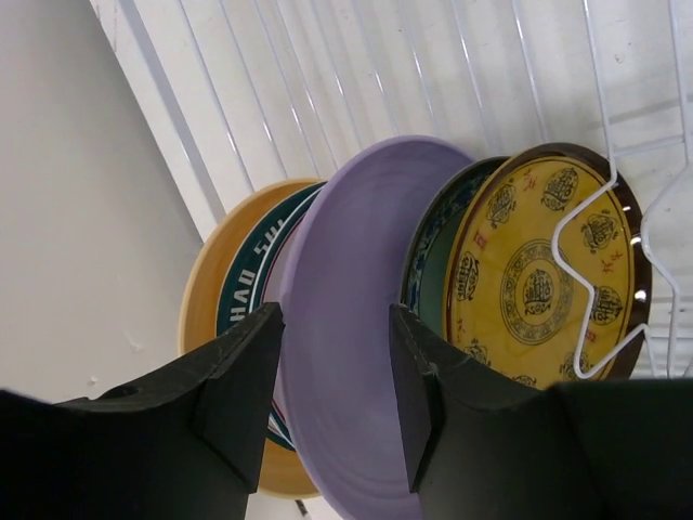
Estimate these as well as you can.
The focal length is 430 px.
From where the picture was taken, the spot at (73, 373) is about 18.7 in away.
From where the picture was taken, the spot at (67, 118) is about 20.1 in away.
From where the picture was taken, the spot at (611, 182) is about 8.5 in away.
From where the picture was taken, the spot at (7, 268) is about 17.6 in away.
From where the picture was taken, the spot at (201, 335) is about 8.9 in away.
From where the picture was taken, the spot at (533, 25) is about 9.0 in away.
